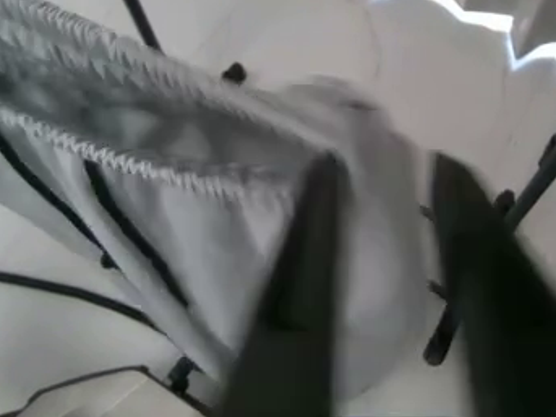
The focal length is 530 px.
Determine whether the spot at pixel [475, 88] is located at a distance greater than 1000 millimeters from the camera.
yes
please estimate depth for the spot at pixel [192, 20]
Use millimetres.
1431 millimeters
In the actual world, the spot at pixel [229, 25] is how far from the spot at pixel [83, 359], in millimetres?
885 millimeters
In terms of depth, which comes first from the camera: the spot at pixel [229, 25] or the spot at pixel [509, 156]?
the spot at pixel [509, 156]
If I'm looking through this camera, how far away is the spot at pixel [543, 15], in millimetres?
1128 millimeters
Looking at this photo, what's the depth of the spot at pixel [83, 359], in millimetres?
1071 millimeters
